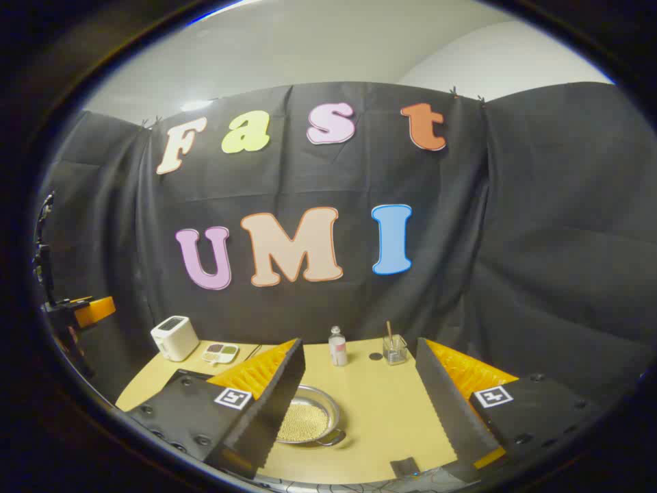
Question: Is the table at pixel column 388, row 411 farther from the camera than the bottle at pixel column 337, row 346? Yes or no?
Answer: no

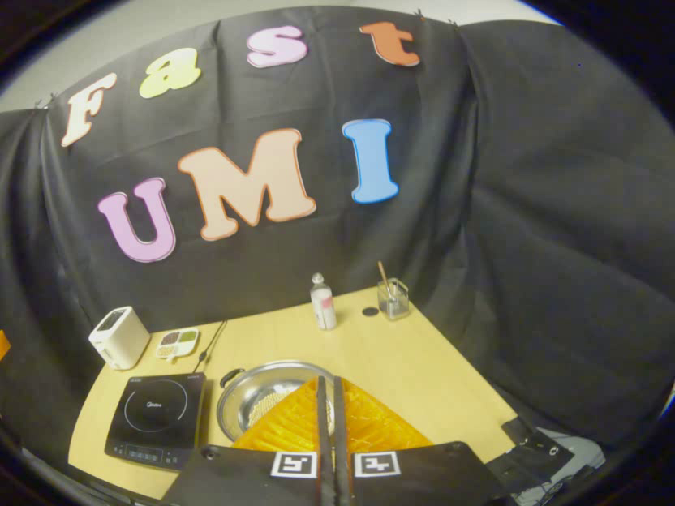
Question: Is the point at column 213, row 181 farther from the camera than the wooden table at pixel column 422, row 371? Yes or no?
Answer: yes

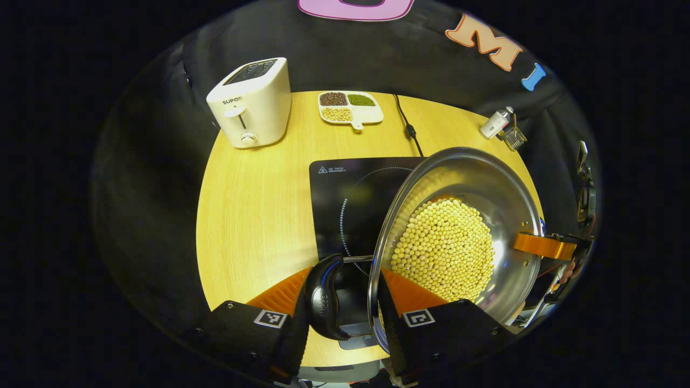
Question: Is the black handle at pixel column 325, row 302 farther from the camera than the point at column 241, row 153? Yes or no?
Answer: no

